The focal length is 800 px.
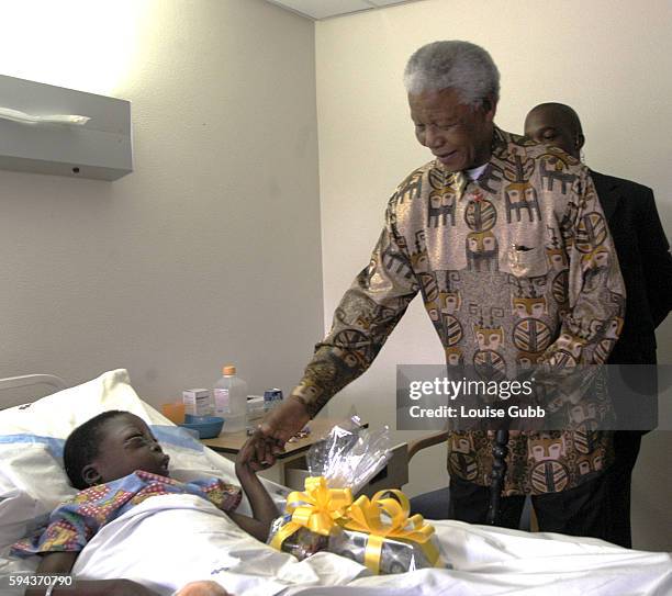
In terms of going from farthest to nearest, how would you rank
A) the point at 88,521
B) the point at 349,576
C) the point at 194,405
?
the point at 194,405 > the point at 88,521 > the point at 349,576

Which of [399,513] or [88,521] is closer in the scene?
[399,513]

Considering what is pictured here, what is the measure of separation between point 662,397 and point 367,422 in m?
1.41

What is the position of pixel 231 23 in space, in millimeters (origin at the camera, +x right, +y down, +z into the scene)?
(-471, -1232, 3609)

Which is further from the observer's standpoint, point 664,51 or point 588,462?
point 664,51

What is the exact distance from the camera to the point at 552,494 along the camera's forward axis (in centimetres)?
197

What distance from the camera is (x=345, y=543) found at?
146 centimetres

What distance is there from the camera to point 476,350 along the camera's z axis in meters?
2.06

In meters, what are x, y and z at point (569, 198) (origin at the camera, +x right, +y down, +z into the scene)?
(0.55, -0.24, 1.91)

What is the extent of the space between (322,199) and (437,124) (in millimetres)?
2299

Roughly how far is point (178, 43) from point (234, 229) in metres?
0.83

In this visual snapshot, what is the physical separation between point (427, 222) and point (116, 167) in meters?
1.27

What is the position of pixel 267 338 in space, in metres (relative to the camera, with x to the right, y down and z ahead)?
(-0.33, 0.19, 3.82)

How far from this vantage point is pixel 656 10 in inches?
130

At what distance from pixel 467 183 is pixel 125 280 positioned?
5.21ft

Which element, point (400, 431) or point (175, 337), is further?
point (400, 431)

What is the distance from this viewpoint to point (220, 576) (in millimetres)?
1369

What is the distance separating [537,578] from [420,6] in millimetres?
3113

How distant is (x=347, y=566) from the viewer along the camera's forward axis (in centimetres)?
137

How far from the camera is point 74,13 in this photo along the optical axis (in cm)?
288

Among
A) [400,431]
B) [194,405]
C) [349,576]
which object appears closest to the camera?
[349,576]

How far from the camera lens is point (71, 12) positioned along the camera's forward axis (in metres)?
2.88

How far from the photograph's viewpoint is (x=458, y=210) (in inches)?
80.2
